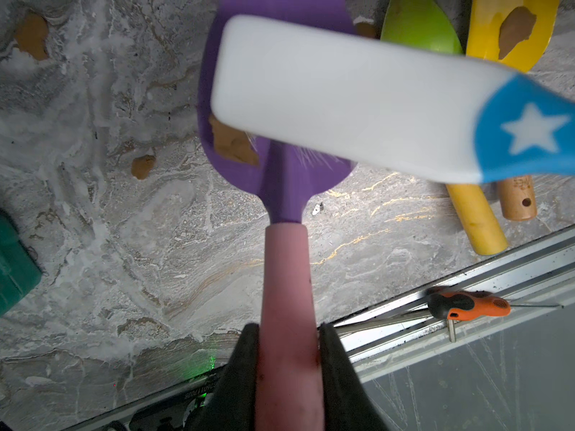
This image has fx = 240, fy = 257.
Hey, which is nearer the camera, the point at x=184, y=231 or the point at x=550, y=378?
=> the point at x=184, y=231
Could you check which is nearer to the camera, the point at x=136, y=147 or the point at x=53, y=325?
=> the point at x=136, y=147
Camera-to-point at x=574, y=383 range?
=> 31.1 cm
Please tell me the depth of the point at x=298, y=211 as seen from the camera.
=> 9.7 cm
distance camera the point at x=571, y=243
=> 24.7 cm
How long would a straight line from the point at x=571, y=243 to the point at x=136, y=147 be?
=> 43.7 cm
What is the direct line distance between the point at x=298, y=211 and the point at x=184, y=231?
=> 16.8 cm
Between the point at x=574, y=383 and the point at x=550, y=378, what's the distance?
=> 3.7 cm
